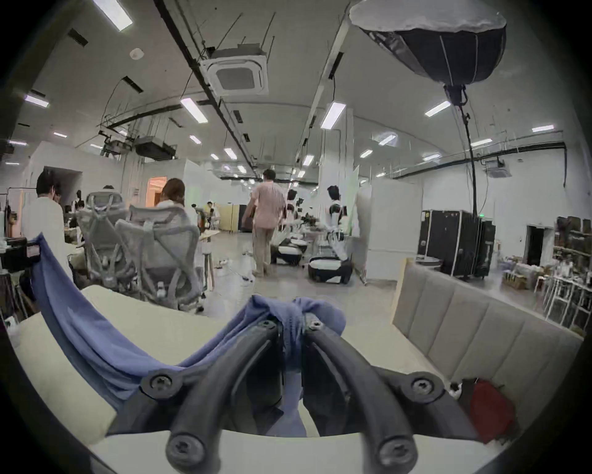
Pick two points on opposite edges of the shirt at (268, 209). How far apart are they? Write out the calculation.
Real size ≈ 71.5 cm
Edges: (267, 181), (270, 228)
Size in the image = √((270 − 267)² + (228 − 181)²) = 47 px
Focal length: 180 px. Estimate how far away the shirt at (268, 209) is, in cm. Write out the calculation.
Distance = focal length × real size / size in the image = 180 × 71.5 / 47 = 273.8 cm
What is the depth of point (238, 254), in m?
3.890
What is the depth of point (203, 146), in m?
6.110
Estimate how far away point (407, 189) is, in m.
2.447
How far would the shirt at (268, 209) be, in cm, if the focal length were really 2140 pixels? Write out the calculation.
Distance = focal length × real size / size in the image = 2140 × 71.5 / 47 = 3255.5 cm
